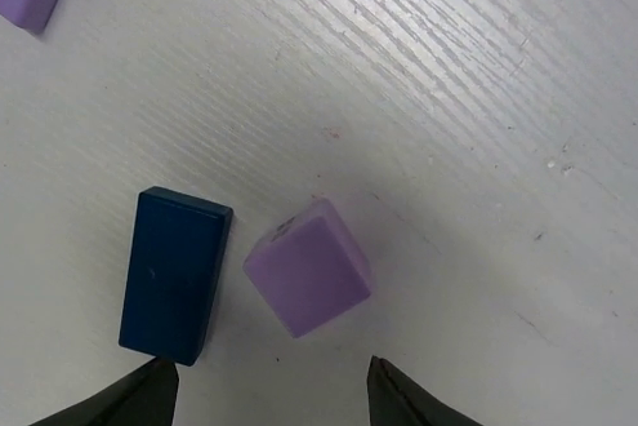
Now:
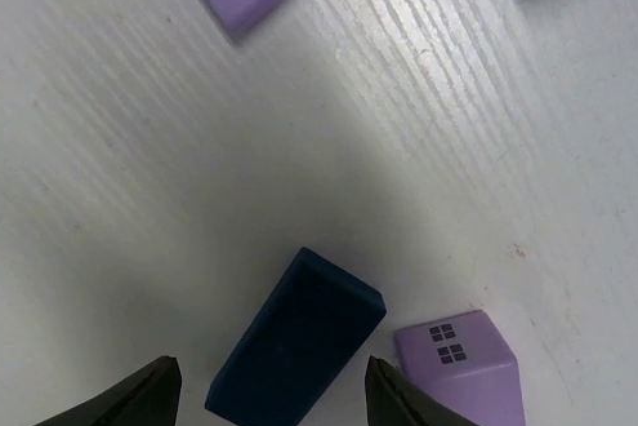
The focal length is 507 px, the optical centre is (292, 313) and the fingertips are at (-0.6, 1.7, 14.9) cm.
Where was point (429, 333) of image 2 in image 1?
[277, 230]
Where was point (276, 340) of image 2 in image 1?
[150, 268]
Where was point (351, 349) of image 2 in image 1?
[217, 261]
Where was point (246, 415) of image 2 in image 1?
[154, 343]
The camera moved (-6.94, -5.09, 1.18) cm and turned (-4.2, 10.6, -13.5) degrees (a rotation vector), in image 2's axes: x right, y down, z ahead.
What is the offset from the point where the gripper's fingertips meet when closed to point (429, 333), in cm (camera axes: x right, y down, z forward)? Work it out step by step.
Same point in image 1: (277, 230)
Lens distortion: small
With the camera's turn undone = (277, 230) rotated by (4.2, -10.6, 13.5) degrees = (207, 177)
Disparity in x = 207 - 429 = -222 px
Pixels from centre = 207 - 292 = -85 px
Depth = (focal length * move right - pixels from centre * move ahead) / disparity = (507 * (-6.94) - (-85) * 1.18) / (-222) = (-3518.58 - (-100.3)) / (-222) = -3418.28 / (-222) = 15.4 cm
Right of the camera = (x - centre x) * depth / focal length = (429 - 292) * 15.4 / 507 = 4.2 cm
Down from the camera = (y - centre y) * depth / focal length = (333 - 313) * 15.4 / 507 = 0.6 cm
Offset = (right, down, depth) - fingertips = (4.2, 0.6, 15.4) - (-0.6, 1.7, 14.9) = (4.8, -1.1, 0.5) cm
Between the fingers? maybe
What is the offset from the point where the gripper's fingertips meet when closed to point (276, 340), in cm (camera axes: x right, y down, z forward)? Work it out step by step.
Same point in image 1: (150, 268)
Lens distortion: small
With the camera's turn undone = (150, 268) rotated by (4.2, -10.6, 13.5) degrees = (61, 179)
Disparity in x = 61 - 276 = -215 px
Pixels from centre = 61 - 292 = -231 px
Depth = (focal length * move right - pixels from centre * move ahead) / disparity = (507 * (-6.94) - (-231) * 1.18) / (-215) = (-3518.58 - (-272.58)) / (-215) = -3246 / (-215) = 15.1 cm
Right of the camera = (x - centre x) * depth / focal length = (276 - 292) * 15.1 / 507 = -0.5 cm
Down from the camera = (y - centre y) * depth / focal length = (340 - 313) * 15.1 / 507 = 0.8 cm
Offset = (right, down, depth) - fingertips = (-0.5, 0.8, 15.1) - (-0.6, 1.7, 14.9) = (0.1, -0.9, 0.2) cm
Between the fingers? maybe
